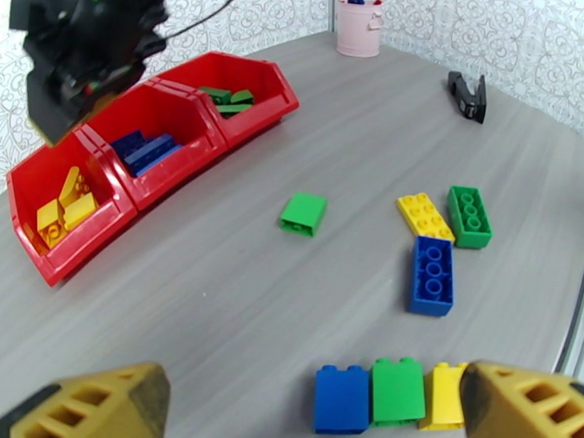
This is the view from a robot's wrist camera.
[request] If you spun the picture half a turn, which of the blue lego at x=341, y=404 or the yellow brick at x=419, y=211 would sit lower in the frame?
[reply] the yellow brick
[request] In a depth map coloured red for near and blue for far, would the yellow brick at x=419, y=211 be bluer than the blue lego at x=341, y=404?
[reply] yes
